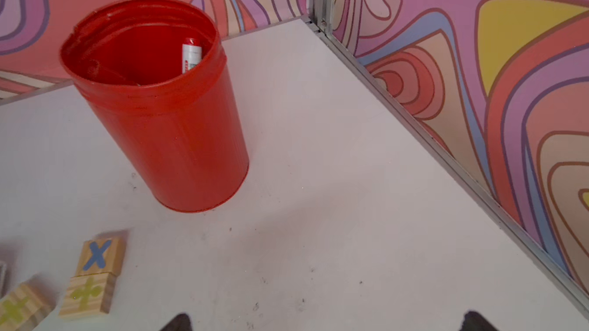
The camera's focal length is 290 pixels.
### Would a person facing the camera need to reach to their left to get the division-sign block at pixel (87,299)?
Options: yes | no
no

### Suppose the gripper picks items starting from the bottom of the frame and working up. Which of the red cup or the division-sign block at pixel (87,299) does it pick second?
Options: the red cup | the division-sign block
the red cup

### Suppose the right arm holds the red cup and the left arm holds the division-sign block at pixel (87,299), each across its width. Which arm has its fingers closer together, right arm or left arm?
Options: left arm | right arm
left arm

